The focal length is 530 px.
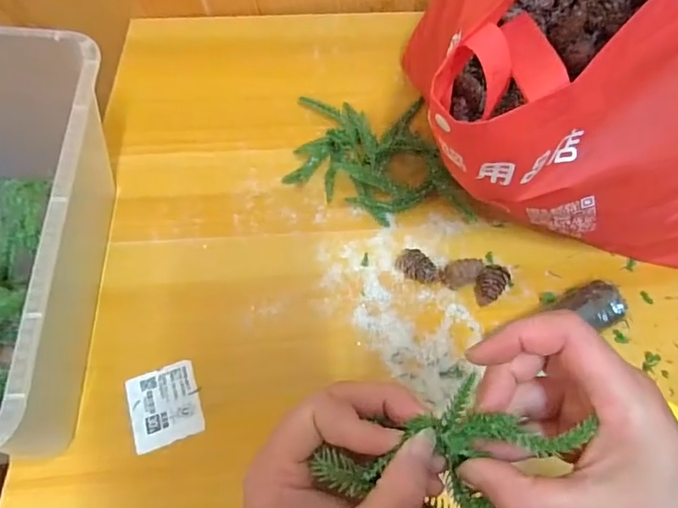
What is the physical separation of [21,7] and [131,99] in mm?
188

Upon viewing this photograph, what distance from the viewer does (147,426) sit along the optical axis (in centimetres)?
41.1

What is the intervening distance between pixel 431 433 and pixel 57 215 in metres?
0.262

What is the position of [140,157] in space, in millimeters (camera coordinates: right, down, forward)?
(-186, -92, 552)

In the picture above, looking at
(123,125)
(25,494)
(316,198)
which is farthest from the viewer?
(123,125)

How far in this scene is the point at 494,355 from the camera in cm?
19.8

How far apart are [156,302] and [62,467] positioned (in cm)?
13.4

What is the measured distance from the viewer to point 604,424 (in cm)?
18.2

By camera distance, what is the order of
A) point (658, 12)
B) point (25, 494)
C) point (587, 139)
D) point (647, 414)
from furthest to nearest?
point (25, 494), point (587, 139), point (658, 12), point (647, 414)

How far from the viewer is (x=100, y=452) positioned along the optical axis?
407mm

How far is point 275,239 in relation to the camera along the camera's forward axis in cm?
48.2

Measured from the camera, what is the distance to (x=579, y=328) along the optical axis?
188 mm

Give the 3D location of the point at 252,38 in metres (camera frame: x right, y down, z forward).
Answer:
(-0.092, -0.246, 0.635)

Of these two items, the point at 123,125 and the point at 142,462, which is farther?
the point at 123,125

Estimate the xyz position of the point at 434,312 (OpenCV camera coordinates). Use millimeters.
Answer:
(82, 49, 429)

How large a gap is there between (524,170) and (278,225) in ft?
0.801

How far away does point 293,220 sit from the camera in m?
0.490

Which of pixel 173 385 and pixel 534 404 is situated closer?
pixel 534 404

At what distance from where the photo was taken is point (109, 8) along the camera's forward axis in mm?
660

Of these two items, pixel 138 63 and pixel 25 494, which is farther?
pixel 138 63

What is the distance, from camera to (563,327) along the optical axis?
0.619 ft

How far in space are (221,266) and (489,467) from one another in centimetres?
32.5

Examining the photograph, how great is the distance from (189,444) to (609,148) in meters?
0.365
